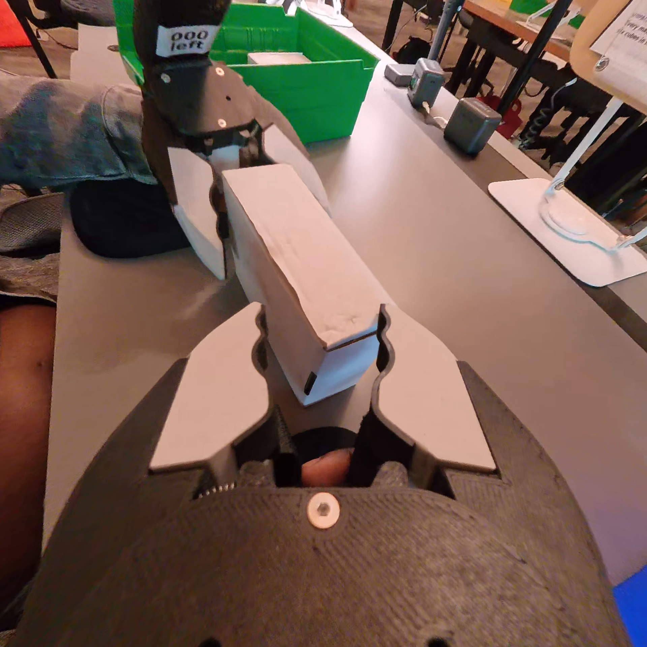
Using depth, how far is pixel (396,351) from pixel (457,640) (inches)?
roughly 2.7 in
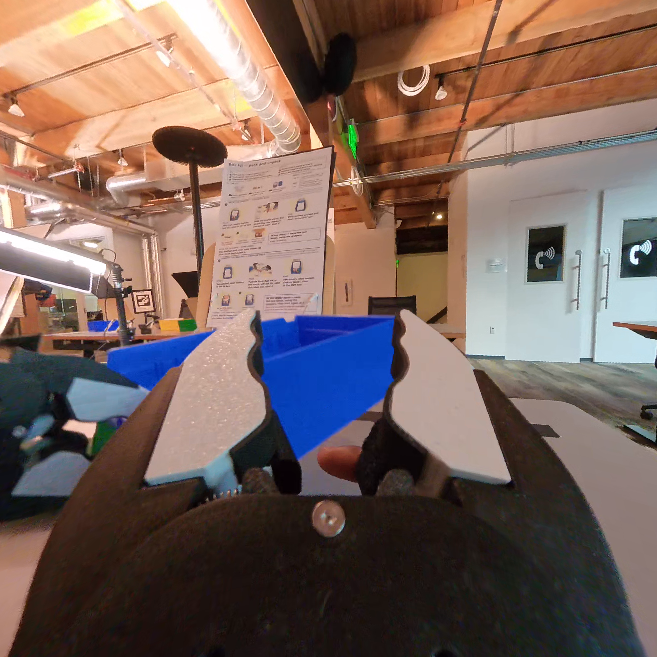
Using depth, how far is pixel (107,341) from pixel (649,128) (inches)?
roughly 261.9 in
